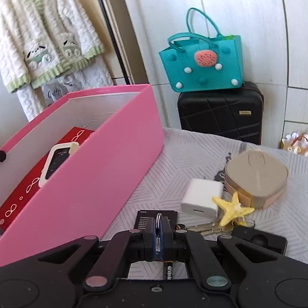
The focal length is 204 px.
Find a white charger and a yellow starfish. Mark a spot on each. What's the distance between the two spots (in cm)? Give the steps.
White charger: at (201, 196), depth ≈ 22.7 cm
Yellow starfish: at (234, 207), depth ≈ 20.6 cm
Difference in the image plane ≈ 3.5 cm
Depth difference = 22.7 - 20.6 = 2.1 cm
Total distance = sqrt(difference in the image plane^2 + depth difference^2) = sqrt(3.5^2 + 2.1^2) = 4.1 cm
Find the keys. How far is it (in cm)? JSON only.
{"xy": [206, 228], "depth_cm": 21.9}
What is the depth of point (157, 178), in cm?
29.3
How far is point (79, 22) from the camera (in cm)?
79.9
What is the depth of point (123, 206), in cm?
26.9
